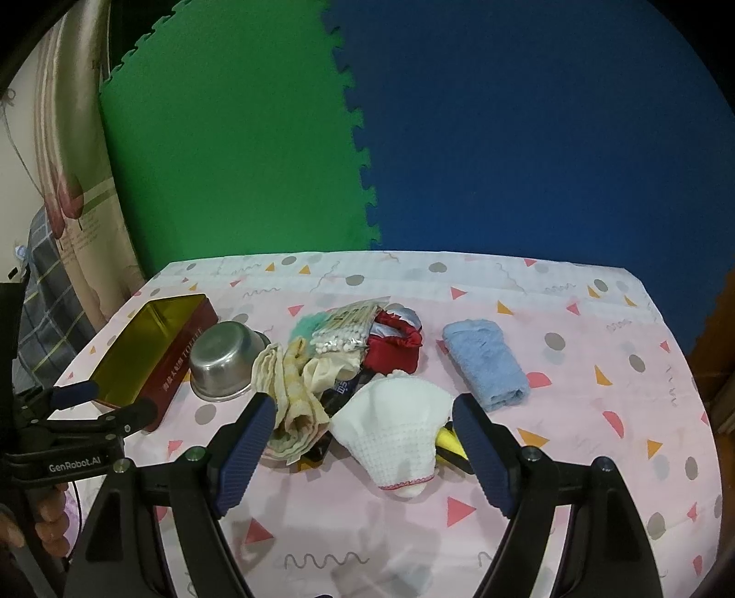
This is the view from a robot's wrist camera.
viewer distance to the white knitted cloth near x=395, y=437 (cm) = 19.3
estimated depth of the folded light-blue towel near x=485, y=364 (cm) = 26.0
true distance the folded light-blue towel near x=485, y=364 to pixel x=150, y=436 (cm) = 41.0
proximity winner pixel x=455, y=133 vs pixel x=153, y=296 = pixel x=455, y=133
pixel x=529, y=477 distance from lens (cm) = 6.3
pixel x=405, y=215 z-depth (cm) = 48.3
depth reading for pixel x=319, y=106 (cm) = 37.9
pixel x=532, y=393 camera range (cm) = 25.6
